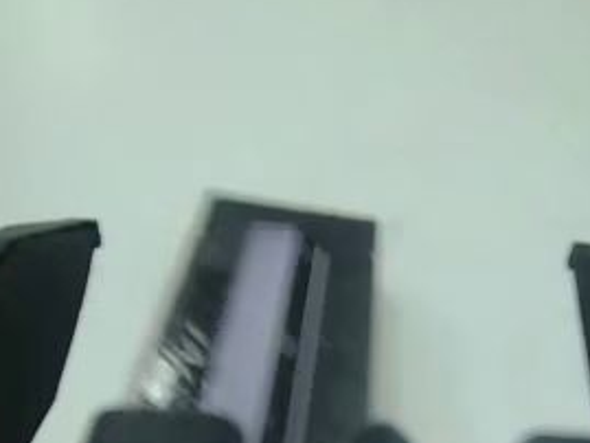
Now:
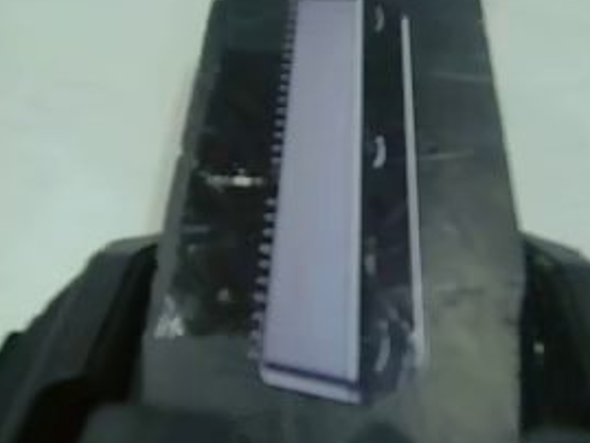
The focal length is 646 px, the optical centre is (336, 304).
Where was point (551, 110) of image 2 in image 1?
[438, 315]
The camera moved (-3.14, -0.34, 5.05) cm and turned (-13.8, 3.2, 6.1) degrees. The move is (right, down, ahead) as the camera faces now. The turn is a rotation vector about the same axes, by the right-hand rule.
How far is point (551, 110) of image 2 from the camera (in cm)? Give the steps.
In image 1: (438, 315)
Lens distortion: small
Corrected for the turn = (438, 315) rotated by (13.8, -3.2, -6.1) degrees = (396, 148)
Disparity in x = 396 - 551 = -155 px
Pixels from centre = 396 - 336 = 60 px
Depth = (focal length * move right - pixels from centre * move ahead) / disparity = (646 * (-3.14) - 60 * 5.05) / (-155) = (-2028.44 - 303) / (-155) = -2331.44 / (-155) = 15.0 cm
